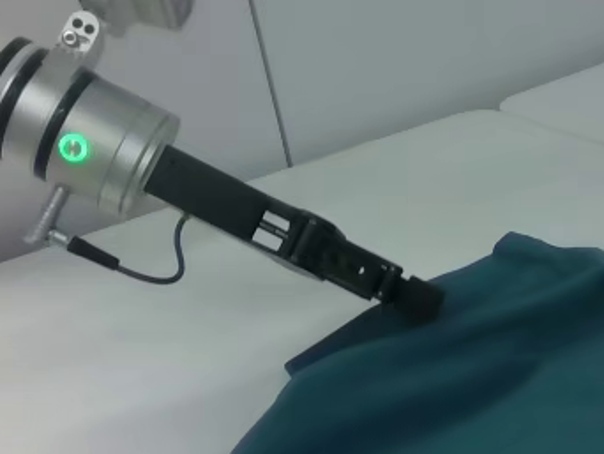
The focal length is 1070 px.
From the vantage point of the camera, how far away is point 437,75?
923 millimetres

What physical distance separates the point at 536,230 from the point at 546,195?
0.06 metres

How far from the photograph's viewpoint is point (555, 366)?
493 mm

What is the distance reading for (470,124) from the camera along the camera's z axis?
2.864 feet

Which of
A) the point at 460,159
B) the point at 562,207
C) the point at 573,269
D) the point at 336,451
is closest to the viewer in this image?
the point at 336,451

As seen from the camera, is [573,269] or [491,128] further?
[491,128]

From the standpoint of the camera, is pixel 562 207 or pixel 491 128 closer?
pixel 562 207

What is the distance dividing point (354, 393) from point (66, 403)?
0.18m

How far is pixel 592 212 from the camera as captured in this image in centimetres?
65.7

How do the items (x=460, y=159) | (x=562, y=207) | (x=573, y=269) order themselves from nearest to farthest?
(x=573, y=269) < (x=562, y=207) < (x=460, y=159)

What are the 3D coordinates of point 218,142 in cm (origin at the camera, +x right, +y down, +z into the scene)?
(-6.8, -6.9, 88.0)

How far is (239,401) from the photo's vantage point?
54.5cm

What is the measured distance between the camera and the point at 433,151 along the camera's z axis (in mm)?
833

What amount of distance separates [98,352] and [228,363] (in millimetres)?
94

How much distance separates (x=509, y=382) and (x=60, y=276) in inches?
15.14

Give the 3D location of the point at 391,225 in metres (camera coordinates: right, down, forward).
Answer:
(0.060, -0.001, 0.714)

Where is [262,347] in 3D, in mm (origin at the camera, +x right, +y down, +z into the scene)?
(-22, 67, 595)

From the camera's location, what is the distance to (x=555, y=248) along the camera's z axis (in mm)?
601

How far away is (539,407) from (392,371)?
2.79 inches

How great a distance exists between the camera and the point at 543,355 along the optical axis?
505 mm

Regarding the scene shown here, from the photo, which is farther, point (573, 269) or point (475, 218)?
point (475, 218)

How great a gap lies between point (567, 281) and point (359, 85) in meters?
0.40

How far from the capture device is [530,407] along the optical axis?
46.9 cm
